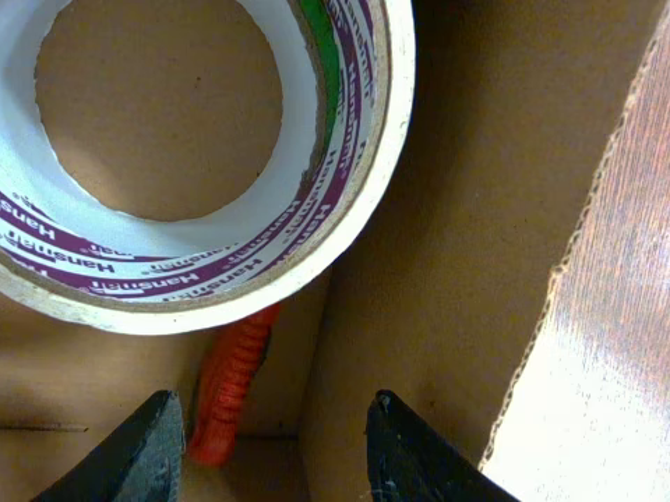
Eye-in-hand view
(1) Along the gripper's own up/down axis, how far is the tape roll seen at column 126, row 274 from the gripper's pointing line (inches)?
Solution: 0.9 inches up
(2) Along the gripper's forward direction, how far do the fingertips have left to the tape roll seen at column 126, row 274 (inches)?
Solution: 0.7 inches
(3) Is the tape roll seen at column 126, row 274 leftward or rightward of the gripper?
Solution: left
